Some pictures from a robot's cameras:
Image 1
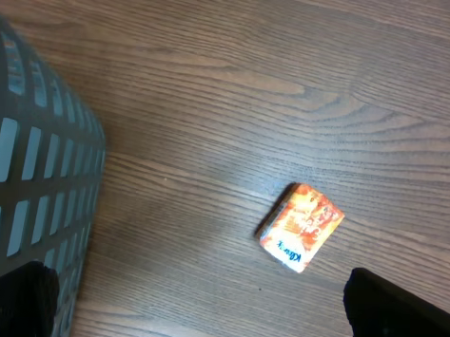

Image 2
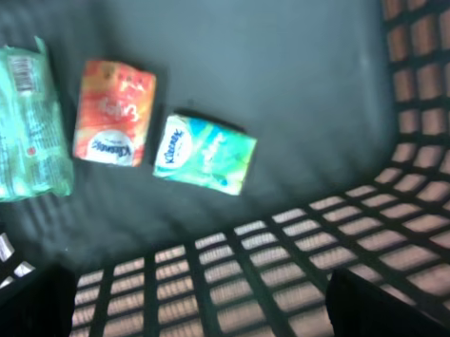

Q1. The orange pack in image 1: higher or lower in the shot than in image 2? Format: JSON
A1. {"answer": "lower"}

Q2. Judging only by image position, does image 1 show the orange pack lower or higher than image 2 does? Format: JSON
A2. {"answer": "lower"}

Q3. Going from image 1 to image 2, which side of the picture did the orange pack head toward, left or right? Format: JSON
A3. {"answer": "left"}

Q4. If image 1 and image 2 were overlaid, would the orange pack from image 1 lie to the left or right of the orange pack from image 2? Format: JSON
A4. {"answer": "right"}

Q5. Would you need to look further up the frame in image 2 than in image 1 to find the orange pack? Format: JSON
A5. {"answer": "yes"}

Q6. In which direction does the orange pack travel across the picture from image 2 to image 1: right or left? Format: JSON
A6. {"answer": "right"}

